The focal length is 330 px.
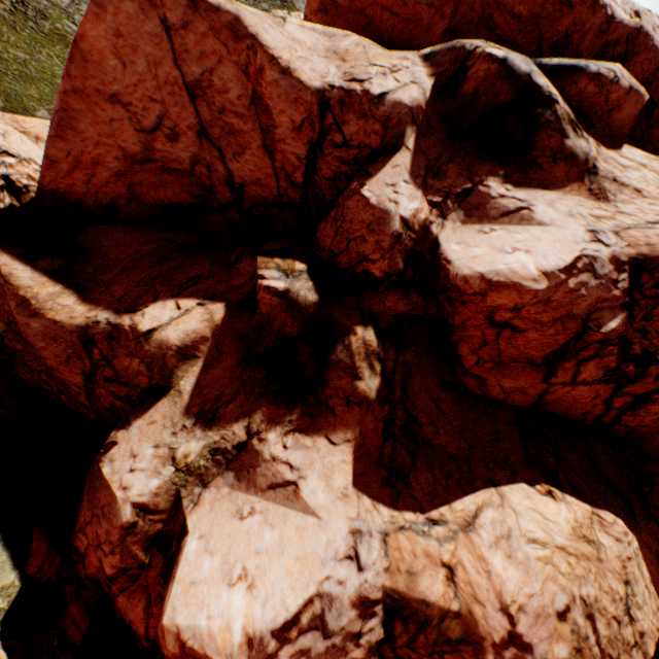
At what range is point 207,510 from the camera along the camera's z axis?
1281 cm

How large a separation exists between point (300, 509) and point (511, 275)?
11.9 m

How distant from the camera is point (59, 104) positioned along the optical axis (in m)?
17.2

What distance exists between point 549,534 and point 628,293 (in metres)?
9.74

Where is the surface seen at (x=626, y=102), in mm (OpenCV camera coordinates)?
(16397, -12532, 18188)

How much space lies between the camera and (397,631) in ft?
33.2

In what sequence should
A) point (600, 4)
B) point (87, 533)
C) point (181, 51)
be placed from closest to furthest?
point (87, 533), point (181, 51), point (600, 4)

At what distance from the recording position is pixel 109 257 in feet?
54.1

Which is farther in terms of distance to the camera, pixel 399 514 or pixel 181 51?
pixel 181 51

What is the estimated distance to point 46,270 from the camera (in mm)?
15078

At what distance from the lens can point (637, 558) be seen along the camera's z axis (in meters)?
11.7

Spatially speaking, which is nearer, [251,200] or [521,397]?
[521,397]

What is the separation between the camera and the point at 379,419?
13.8m

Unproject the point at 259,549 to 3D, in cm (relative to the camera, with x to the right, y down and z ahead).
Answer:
(-240, 759, 1138)

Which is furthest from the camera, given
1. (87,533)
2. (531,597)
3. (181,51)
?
(181,51)

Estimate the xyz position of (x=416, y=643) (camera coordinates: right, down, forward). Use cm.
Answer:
(261, 941, 989)

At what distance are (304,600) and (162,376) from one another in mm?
9920

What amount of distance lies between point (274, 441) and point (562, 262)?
13.6m

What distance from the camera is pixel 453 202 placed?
1585cm

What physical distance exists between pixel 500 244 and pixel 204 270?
1399cm

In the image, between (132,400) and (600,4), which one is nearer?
(132,400)

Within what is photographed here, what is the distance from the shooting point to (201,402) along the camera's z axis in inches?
565

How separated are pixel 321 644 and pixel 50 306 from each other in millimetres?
16549
